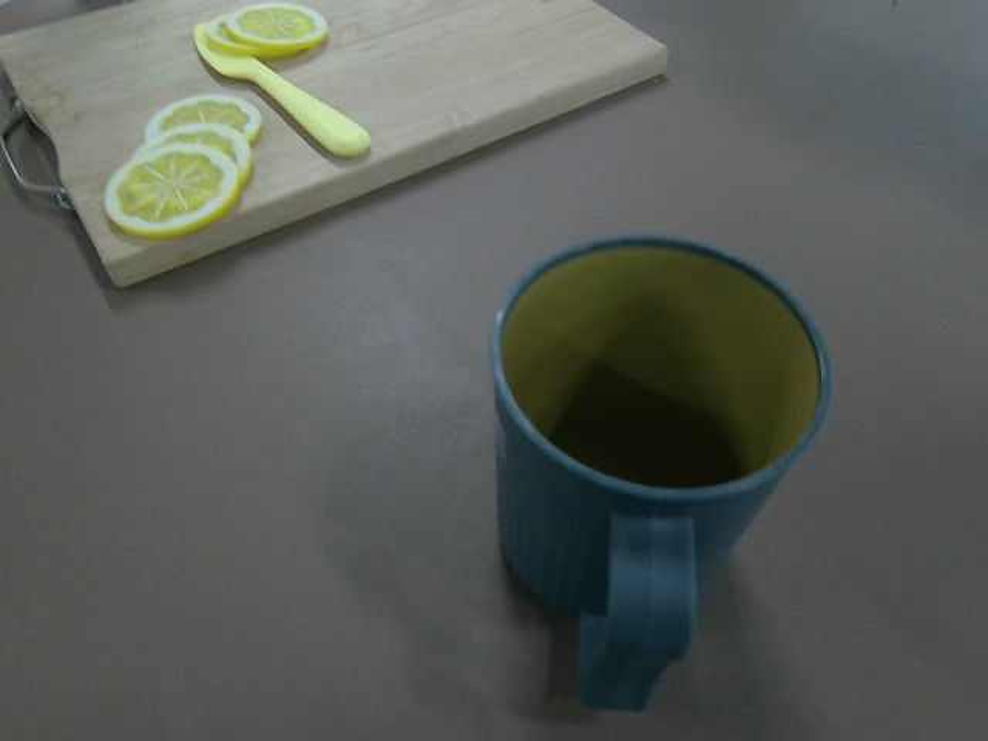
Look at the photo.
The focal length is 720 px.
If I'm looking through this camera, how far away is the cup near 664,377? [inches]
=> 9.1 inches
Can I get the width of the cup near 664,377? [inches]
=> 2.7 inches
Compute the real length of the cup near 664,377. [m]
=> 0.116 metres
